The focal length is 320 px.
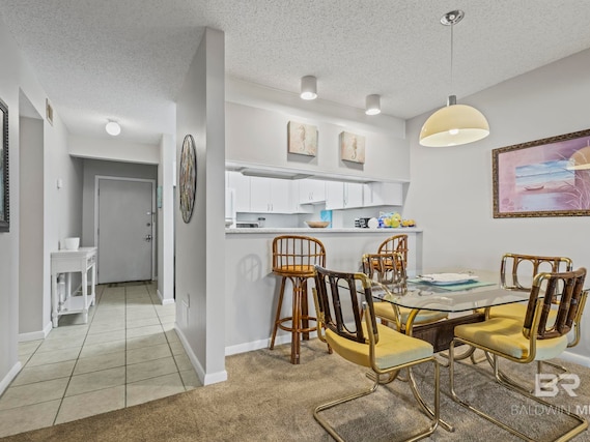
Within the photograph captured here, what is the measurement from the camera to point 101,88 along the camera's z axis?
3220 mm

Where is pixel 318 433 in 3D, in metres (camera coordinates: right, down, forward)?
(0.13, 1.10, 1.67)

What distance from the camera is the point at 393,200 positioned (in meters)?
4.11

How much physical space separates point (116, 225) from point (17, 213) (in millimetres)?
3866

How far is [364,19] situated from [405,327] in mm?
2031

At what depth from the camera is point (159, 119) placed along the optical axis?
4087mm

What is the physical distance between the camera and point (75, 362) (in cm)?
265

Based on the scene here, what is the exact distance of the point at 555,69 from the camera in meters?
2.63

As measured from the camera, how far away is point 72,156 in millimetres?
4954

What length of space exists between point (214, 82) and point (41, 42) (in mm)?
1353

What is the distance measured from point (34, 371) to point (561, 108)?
15.3 feet

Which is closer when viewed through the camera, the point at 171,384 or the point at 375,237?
the point at 171,384

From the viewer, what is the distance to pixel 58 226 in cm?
390

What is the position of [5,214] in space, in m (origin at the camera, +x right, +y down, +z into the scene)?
(-1.84, -0.04, 2.13)

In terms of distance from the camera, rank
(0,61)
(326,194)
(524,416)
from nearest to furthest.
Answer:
(524,416), (0,61), (326,194)

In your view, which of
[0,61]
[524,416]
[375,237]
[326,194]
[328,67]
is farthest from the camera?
[326,194]

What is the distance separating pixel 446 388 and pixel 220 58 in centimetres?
271

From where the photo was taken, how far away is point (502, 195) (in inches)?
118

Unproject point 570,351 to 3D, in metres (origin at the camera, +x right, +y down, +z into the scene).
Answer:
(2.23, 1.06, 2.52)

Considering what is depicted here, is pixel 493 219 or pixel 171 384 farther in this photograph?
pixel 493 219

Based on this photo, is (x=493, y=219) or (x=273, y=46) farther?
(x=493, y=219)

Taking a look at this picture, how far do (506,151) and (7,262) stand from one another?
408 cm

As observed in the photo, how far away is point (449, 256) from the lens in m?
3.48
